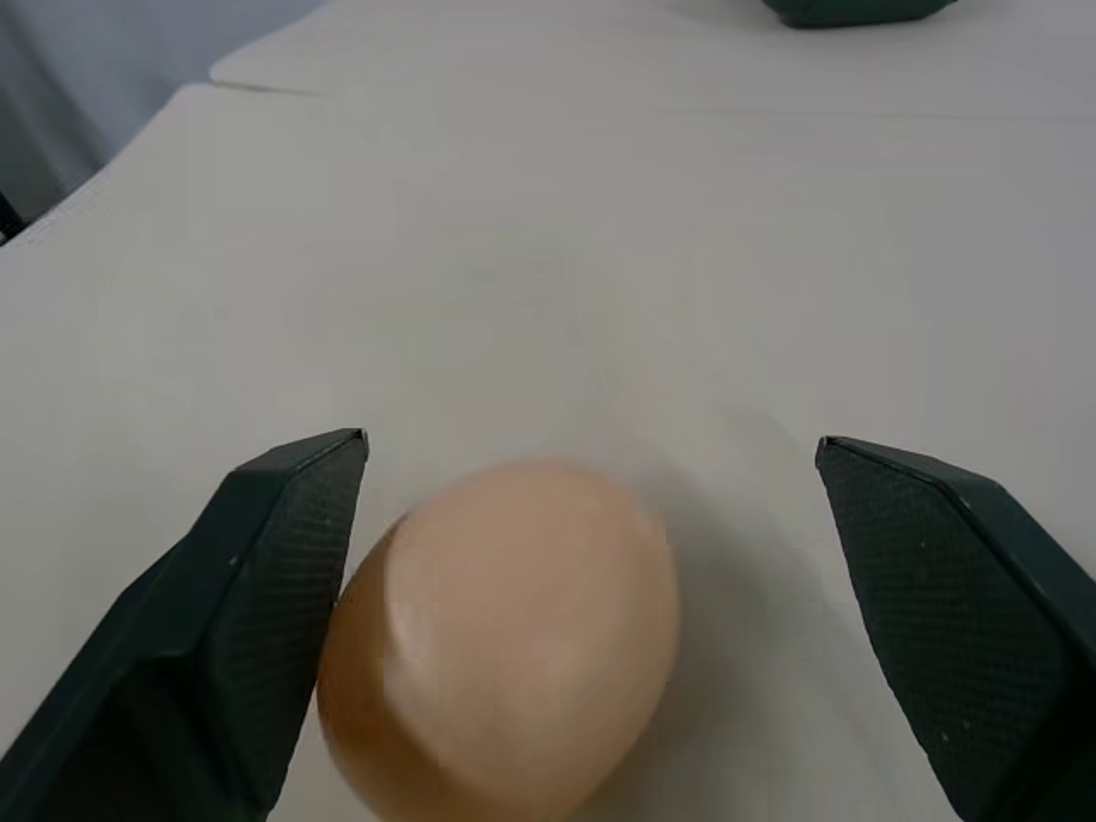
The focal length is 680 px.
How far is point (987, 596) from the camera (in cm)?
6.4
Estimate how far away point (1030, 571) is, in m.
0.061
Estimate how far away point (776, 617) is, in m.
0.101
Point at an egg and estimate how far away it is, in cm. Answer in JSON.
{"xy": [497, 634], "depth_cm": 7.2}
